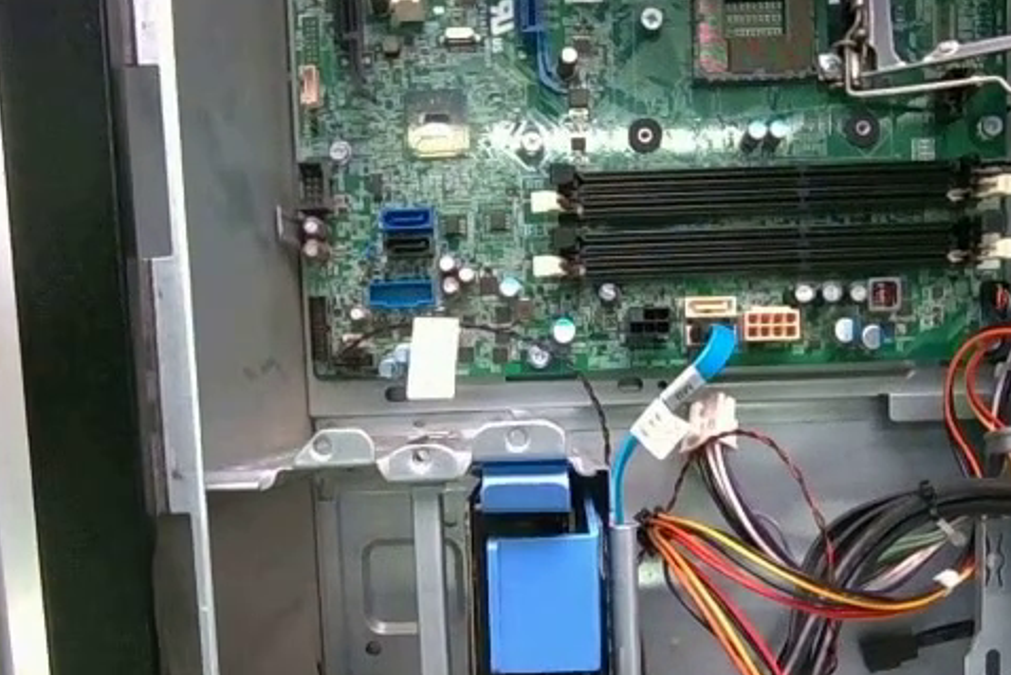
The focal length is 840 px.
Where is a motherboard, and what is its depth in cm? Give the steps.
Position in the image: (593, 149)
Opposite edges: (299, 157), (1003, 157)
Size in pixels = 1003 - 299 = 704 px
Real size ≈ 24.2 cm
Distance from the camera = focal length × real size / size in pixels = 840 × 24.2 / 704 = 28.9 cm
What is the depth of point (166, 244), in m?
0.142
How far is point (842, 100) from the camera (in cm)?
28.5
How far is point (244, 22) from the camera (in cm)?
24.9
